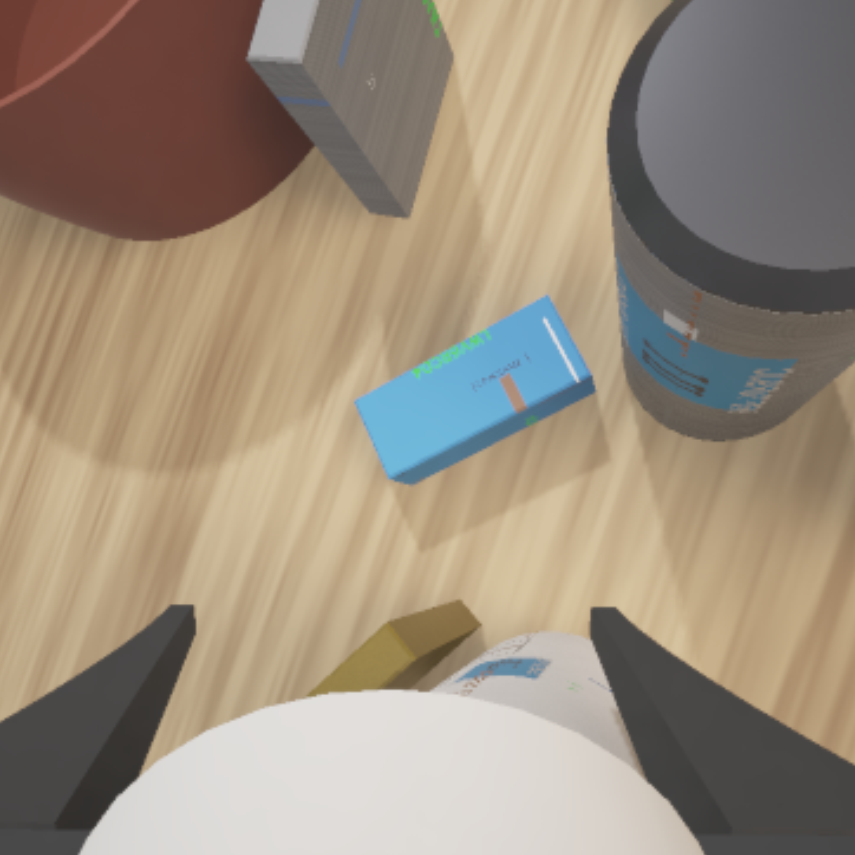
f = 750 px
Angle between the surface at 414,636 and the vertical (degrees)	1
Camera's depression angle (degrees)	72
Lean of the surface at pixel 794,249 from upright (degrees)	90
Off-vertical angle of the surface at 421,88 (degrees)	0
